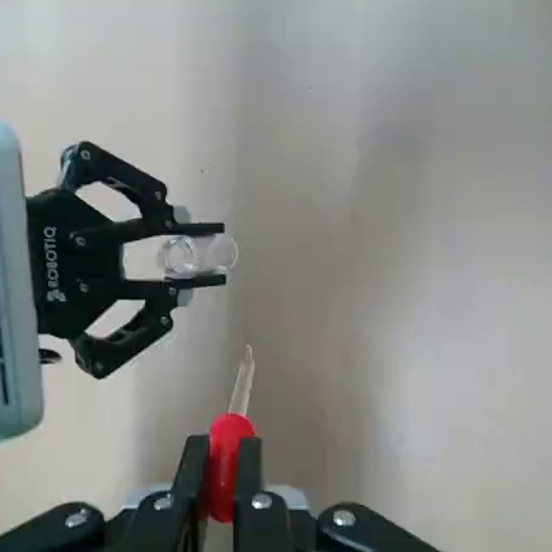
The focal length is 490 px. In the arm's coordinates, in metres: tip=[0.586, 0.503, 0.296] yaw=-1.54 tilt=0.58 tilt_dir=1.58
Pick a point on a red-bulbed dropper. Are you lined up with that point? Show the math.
Red-bulbed dropper: pixel (229, 443)
Where the gripper would land: (442, 323)
Error right in the image ≈ 0.004 m
Error up in the image ≈ 0.008 m, after correcting for the viewing angle (in raw pixels, the point is below the landing spot)
Image right, in the arm's axes = (cos(yaw), sin(yaw)) = (cos(-1.54), sin(-1.54)) = (0.031, -1.000)
Image up, in the arm's axes = (-sin(yaw), cos(yaw)) = (1.000, 0.031)
Move = error right × image right + error up × image up = 0.004 × (0.031, -1.000) + 0.008 × (1.000, 0.031) = (0.008, -0.004) m
Goal = tip + move = (0.586, 0.503) + (0.008, -0.004) = (0.594, 0.499) m
Length of the move = √(0.008² + (-0.004)²) = 0.009 m
Lined up (within 0.02 m)? 0.009 < 0.02, so yes
